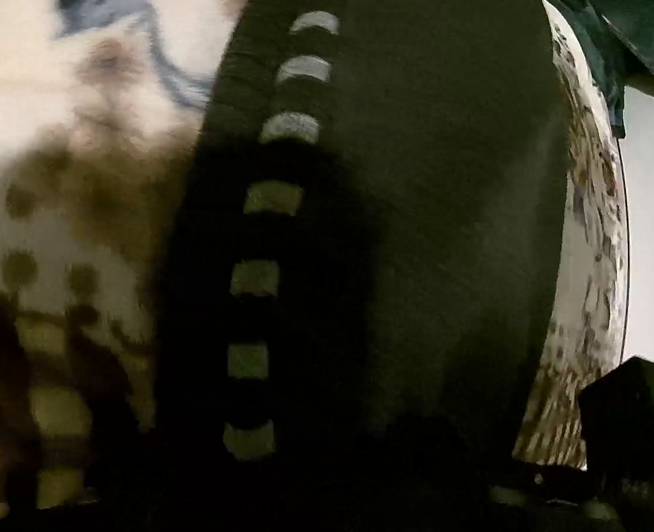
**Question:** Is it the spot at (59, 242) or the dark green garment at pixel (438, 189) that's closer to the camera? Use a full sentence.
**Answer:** Measured from the camera, the closer of the spot at (59, 242) and the dark green garment at pixel (438, 189) is the spot at (59, 242).

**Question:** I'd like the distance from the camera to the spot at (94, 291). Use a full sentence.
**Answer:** From the viewpoint of this photo, the spot at (94, 291) is 6.5 cm away.

